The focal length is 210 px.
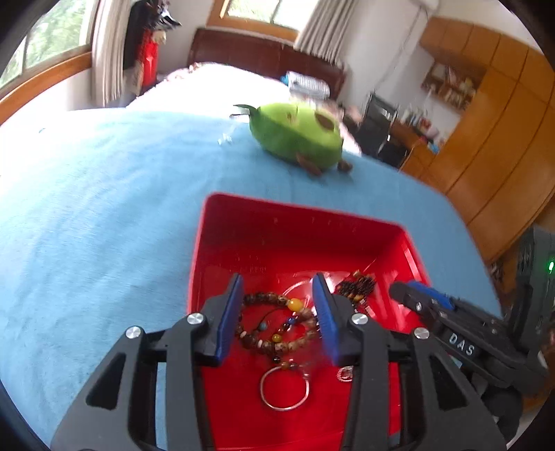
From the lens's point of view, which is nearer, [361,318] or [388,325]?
[361,318]

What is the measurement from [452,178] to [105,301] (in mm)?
2171

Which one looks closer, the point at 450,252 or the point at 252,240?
the point at 252,240

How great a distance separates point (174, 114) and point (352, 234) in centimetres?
43.8

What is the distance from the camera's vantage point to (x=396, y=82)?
201.0cm

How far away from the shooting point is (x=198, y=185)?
27.1cm

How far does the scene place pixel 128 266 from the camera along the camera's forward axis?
0.568ft

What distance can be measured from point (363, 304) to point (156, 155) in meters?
0.36

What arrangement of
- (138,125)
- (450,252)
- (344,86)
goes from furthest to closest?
(344,86) > (450,252) > (138,125)

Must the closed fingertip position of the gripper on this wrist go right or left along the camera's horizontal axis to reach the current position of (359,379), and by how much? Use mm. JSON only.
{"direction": "right", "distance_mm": 25}

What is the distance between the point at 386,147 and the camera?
1829 mm

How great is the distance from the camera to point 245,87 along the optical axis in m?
1.59

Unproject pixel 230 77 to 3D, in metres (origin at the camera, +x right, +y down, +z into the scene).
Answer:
(-0.454, -1.417, 1.609)

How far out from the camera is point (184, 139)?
1.090 ft

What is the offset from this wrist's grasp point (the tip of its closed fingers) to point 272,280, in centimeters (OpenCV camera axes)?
(-0.6, 1.9, 9.0)

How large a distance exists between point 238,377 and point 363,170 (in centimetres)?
47.1

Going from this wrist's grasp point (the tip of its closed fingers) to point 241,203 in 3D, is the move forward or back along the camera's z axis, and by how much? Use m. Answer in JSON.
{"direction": "forward", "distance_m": 0.059}

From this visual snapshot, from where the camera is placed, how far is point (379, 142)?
1847mm

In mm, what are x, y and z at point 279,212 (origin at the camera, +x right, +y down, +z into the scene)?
(1, -16, 205)

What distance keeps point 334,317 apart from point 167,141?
373 mm

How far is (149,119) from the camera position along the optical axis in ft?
1.15

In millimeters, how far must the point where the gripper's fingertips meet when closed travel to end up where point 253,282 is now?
88

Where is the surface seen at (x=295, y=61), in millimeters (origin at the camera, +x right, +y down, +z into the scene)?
(183, -1851, 1826)

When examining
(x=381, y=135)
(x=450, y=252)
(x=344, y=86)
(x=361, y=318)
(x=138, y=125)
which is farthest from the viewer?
(x=344, y=86)

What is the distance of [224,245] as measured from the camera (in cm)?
22.1

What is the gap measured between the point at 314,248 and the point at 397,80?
3050 millimetres

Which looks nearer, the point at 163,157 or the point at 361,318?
the point at 361,318
